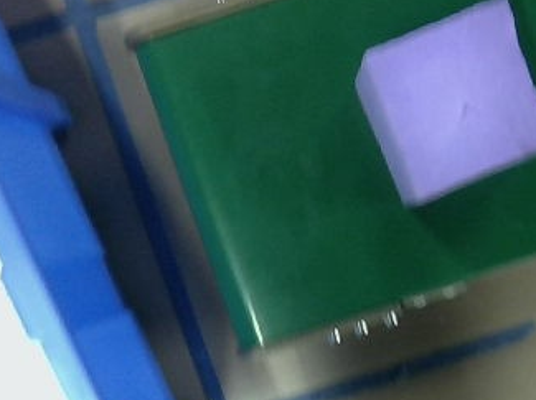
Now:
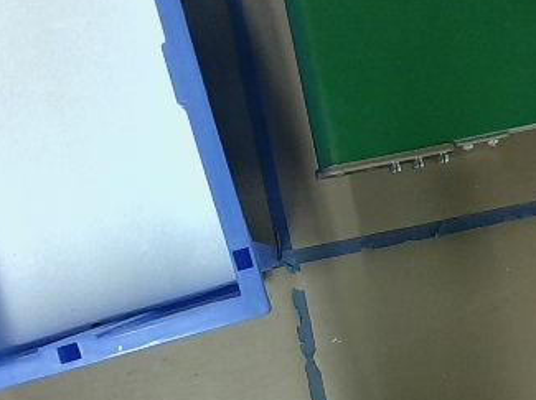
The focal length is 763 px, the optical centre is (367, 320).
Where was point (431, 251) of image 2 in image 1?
[393, 396]
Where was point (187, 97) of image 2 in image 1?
[40, 329]
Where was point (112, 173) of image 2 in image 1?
[1, 365]
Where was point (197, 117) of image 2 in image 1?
[58, 356]
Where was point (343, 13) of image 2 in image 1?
[245, 162]
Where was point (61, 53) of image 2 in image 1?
out of view
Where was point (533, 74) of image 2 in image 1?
[487, 209]
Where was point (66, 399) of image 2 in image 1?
out of view
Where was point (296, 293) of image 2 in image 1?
out of view
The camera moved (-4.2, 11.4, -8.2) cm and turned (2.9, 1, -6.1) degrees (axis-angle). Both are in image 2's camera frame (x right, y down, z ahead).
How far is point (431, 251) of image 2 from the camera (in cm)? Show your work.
In image 1: (393, 396)
Lens distortion: small
Without the rotation = (393, 396) rotated by (-2.9, -1, 6.1) degrees = (369, 437)
Shift in y = 437 − 251 = 186 px
Pixels from centre = 437 − 320 = 117 px
Depth = (focal length × move down − pixels from centre × move ahead) ÷ shift = (763 × 11.4 − 117 × (-8.2)) ÷ 186 = (8698.2 − (-959.4)) ÷ 186 = 9657.6 ÷ 186 = 51.9 cm
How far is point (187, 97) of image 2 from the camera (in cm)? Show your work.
In image 1: (40, 329)
Lens distortion: small
Without the rotation = (40, 329) rotated by (-2.9, -1, 6.1) degrees = (23, 332)
Shift in y = 332 − 97 = 235 px
Pixels from centre = 332 − 320 = 12 px
Depth = (focal length × move down − pixels from centre × move ahead) ÷ shift = (763 × 11.4 − 12 × (-8.2)) ÷ 235 = (8698.2 − (-98.4)) ÷ 235 = 8796.6 ÷ 235 = 37.4 cm
